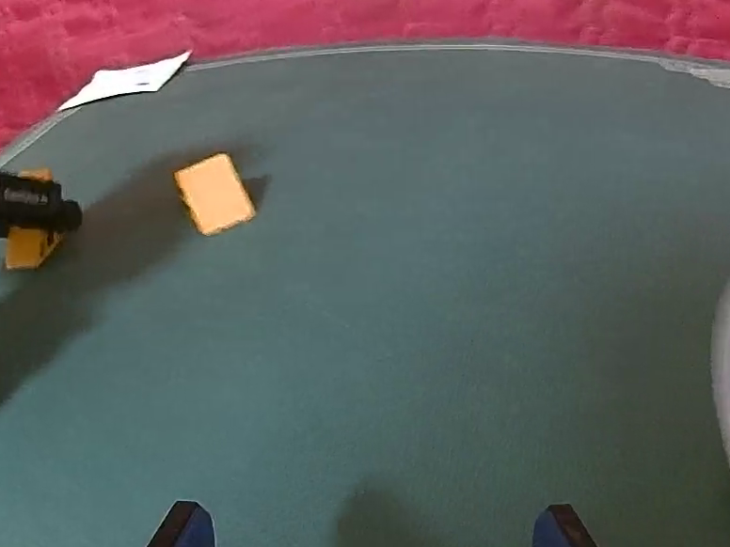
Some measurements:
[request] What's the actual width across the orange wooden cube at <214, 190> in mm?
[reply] 32 millimetres
